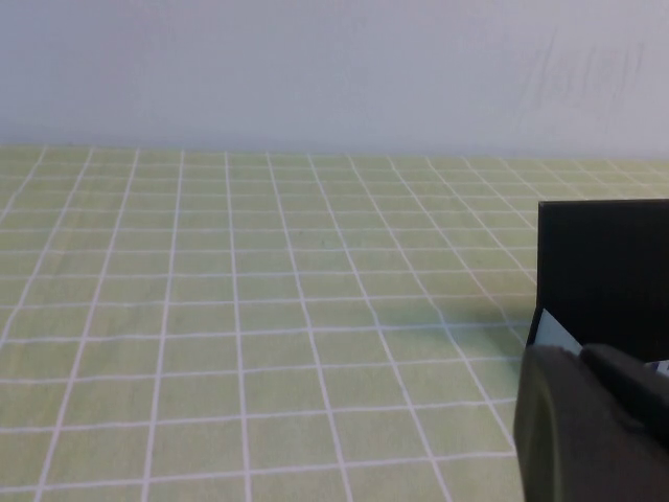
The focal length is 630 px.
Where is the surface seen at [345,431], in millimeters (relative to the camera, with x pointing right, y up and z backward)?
(9, -99, -364)

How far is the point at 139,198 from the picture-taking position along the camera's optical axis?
61.4cm

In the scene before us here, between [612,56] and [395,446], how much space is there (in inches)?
23.78

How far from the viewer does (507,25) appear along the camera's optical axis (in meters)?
0.716

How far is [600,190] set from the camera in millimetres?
724

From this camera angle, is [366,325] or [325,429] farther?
[366,325]

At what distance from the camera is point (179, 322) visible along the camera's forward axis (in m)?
0.446

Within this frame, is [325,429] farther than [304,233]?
No

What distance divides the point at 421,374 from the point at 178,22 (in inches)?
18.17

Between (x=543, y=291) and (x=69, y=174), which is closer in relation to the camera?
(x=543, y=291)

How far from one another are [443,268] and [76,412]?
1.014ft

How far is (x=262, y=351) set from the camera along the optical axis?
424 millimetres

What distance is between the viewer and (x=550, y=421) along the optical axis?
90 mm

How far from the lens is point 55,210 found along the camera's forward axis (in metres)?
0.577

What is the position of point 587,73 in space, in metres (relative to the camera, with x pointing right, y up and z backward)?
(0.307, 0.222, -0.760)

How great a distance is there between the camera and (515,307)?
49.2cm

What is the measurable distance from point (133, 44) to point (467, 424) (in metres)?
0.521
